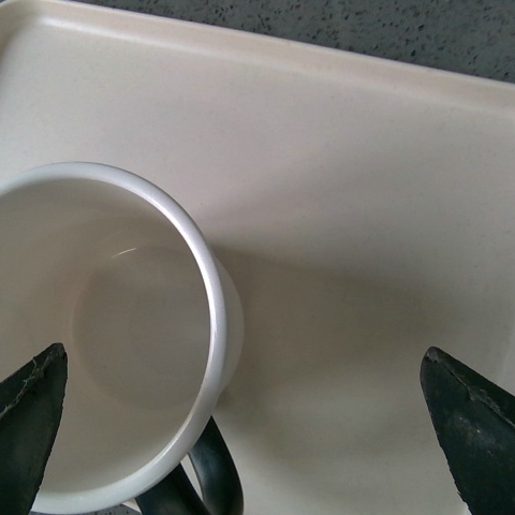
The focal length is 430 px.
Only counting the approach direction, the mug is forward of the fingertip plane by 78 mm.
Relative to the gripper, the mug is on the left.
